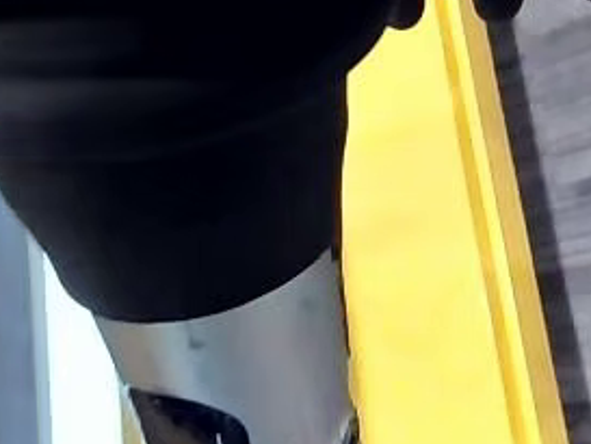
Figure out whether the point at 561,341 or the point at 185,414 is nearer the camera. point at 185,414
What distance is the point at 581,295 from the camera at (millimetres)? 631
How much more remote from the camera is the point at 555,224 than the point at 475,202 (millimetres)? 91
